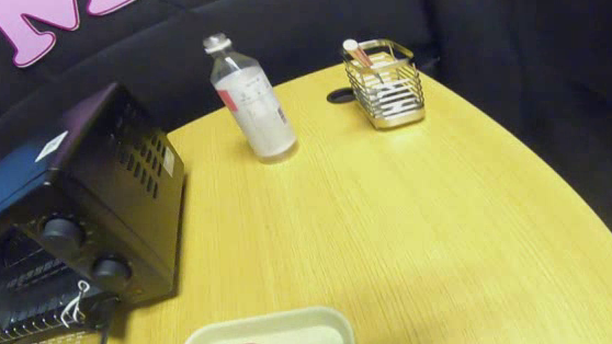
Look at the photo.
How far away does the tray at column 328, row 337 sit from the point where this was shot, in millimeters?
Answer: About 249 millimeters from the camera.
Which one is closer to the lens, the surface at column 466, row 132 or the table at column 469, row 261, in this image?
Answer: Going with the table at column 469, row 261.
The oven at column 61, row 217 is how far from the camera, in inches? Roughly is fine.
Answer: 9 inches, roughly.
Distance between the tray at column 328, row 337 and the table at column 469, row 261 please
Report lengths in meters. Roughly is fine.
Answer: Roughly 0.14 meters in a straight line.
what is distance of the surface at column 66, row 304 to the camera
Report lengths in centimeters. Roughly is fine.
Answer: Close to 29 centimeters.
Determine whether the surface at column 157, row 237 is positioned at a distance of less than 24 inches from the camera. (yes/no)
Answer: Yes
